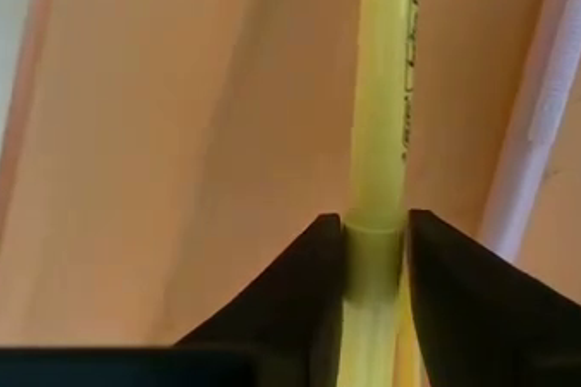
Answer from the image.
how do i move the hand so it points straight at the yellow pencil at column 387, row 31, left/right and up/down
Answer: 0.1 cm to the right; 4.0 cm up
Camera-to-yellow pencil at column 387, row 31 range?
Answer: 9.4 cm
